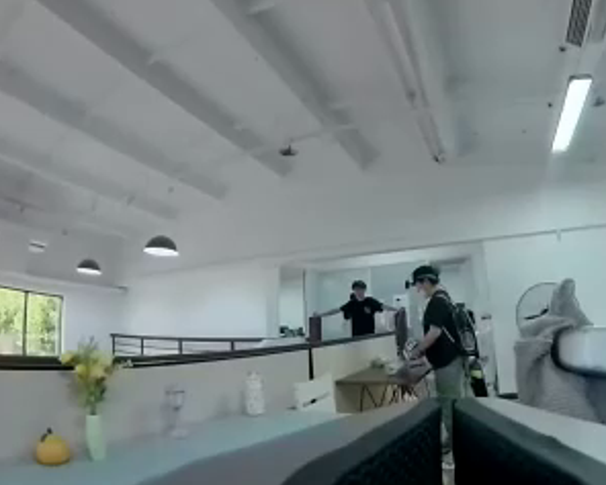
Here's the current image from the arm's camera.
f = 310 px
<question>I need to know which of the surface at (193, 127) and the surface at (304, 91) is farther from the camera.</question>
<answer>surface at (193, 127)</answer>
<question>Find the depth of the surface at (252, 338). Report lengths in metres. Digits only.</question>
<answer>5.39</answer>
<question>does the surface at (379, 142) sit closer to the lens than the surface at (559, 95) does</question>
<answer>no</answer>
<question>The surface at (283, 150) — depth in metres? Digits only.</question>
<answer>3.35</answer>
